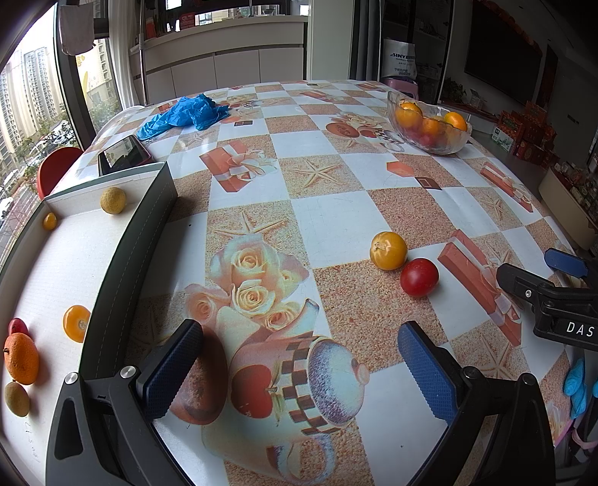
For this image, is the camera closer to the point at (229, 242) or not, when compared with the point at (369, 151)? Format: JSON
Answer: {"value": true}
I wonder if the point at (181, 234) is further away from the camera than the point at (306, 90). Format: JSON
Answer: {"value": false}
Now find how far the point at (451, 246) is from the point at (369, 151). In m, please. Format: JSON
Answer: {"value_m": 0.140}
What's the camera depth reading for the point at (451, 246)? In m, please. Format: JSON
Answer: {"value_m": 0.150}
